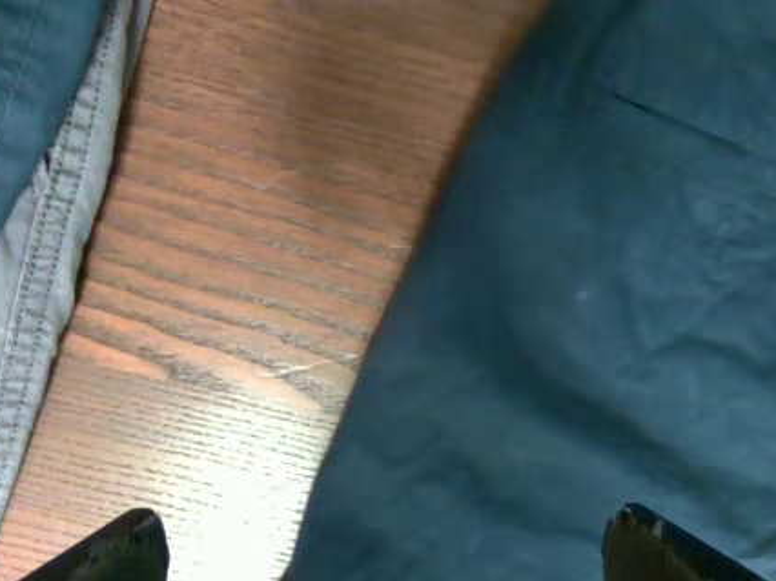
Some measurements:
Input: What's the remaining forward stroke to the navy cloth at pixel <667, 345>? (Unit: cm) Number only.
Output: 14.1
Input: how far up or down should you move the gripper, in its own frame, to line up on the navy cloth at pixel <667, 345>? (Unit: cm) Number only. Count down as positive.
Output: 3.9
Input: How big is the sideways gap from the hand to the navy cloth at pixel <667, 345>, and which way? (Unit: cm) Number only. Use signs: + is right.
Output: 11.4
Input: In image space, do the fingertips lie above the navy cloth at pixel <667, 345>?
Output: no
